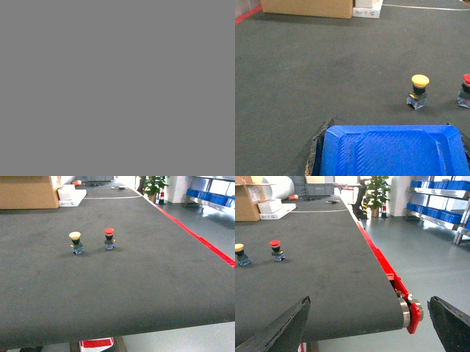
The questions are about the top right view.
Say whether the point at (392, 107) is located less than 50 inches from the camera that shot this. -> Yes
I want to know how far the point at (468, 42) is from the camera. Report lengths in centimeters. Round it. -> Around 98 centimeters
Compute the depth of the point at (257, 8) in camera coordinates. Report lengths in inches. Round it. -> Around 52 inches
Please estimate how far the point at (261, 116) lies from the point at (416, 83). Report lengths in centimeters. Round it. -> Around 36 centimeters
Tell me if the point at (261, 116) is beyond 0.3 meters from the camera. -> Yes
